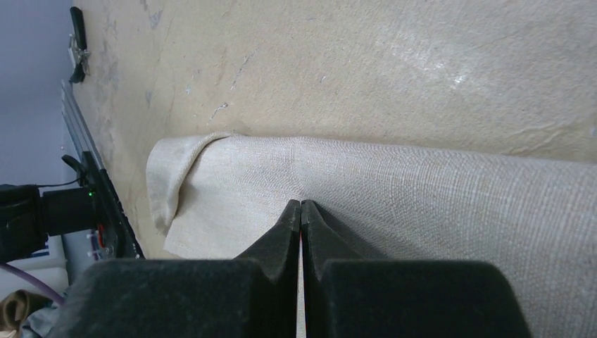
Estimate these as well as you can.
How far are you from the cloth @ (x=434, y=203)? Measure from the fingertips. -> about 0.064 m
